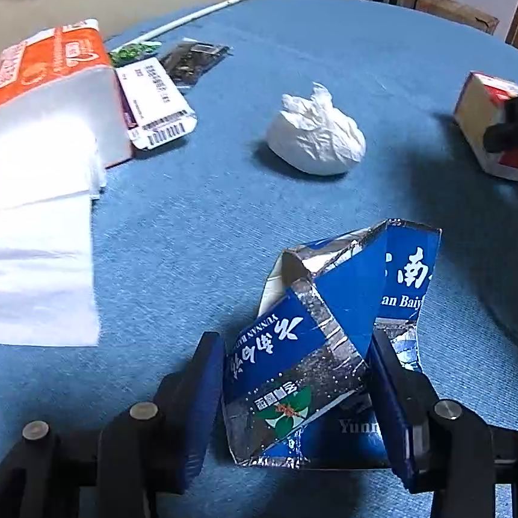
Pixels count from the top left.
To get to the white crumpled tissue ball in this view, which way must the orange tissue pack slide, left or right?

right

right or left: where does the orange tissue pack have to go to get to the dark wrapper?

right

Does the white crumpled tissue ball have a width smaller than 0.9in?

no

Work out the camera-relative left/right, up/down and forward/back move that takes the dark wrapper @ [195, 56] to the spot where the barcode packet @ [156, 104] is. Give it in inches.

left by 0.2in, down by 3.0in, back by 2.7in

The box @ [476, 112] stays put; if you carried the white crumpled tissue ball there, would you move it right or left across the image?

right

